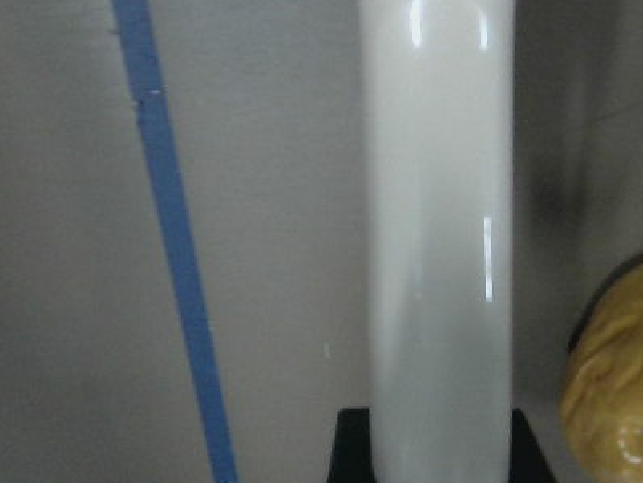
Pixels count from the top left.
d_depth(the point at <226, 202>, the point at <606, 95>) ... 3.7 cm.
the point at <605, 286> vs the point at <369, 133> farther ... The point at <605, 286>.
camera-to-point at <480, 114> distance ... 10.6 cm.
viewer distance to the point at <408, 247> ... 11.2 cm.
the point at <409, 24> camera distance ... 10.4 cm.
